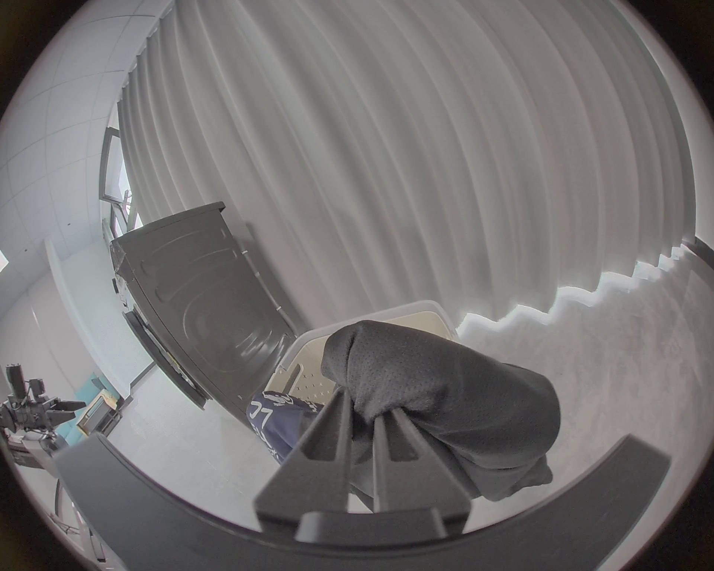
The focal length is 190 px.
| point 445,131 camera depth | 43.1 centimetres. |
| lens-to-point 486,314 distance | 66.4 centimetres. |
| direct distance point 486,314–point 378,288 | 44.5 centimetres. |
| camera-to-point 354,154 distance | 54.4 centimetres. |
